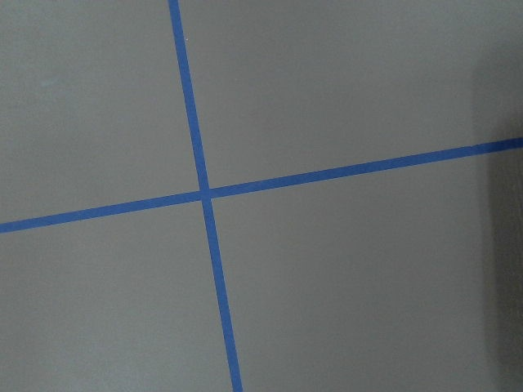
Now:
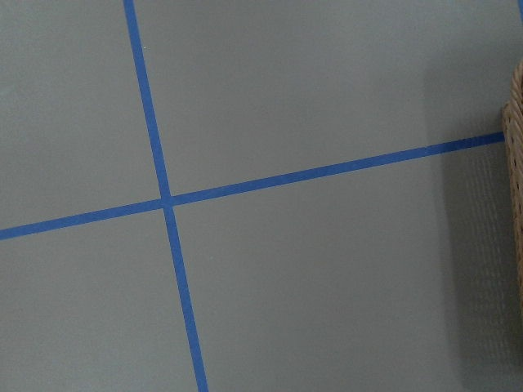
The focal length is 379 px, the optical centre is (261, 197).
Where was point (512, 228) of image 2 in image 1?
out of view
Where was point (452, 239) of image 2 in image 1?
[495, 242]
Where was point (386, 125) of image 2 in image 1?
[430, 122]
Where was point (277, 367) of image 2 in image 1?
[309, 362]
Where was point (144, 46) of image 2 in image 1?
[187, 39]
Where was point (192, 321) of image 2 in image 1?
[227, 312]
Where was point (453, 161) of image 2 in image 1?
[500, 161]
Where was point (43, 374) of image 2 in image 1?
[83, 356]
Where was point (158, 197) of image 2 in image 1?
[197, 189]
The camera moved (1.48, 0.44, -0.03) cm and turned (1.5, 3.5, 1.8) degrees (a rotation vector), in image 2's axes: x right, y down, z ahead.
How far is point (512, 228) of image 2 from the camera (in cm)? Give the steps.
In image 1: out of view, so can't triangulate
Depth ≈ 38.8 cm
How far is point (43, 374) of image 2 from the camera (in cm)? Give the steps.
In image 1: (83, 356)
Lens distortion: small
Corrected for the turn = (83, 356) rotated by (-1.5, -3.5, -1.8) degrees = (57, 379)
Disparity in x = 57 − 43 = 14 px
Pixels from centre = 57 − 261 = -204 px
Depth = (focal length × move right − pixels from centre × move ahead) / disparity = (379 × 1.48 − (-204) × (-0.03)) / 14 = (560.92 − 6.12) / 14 = 554.8 / 14 = 39.6 cm
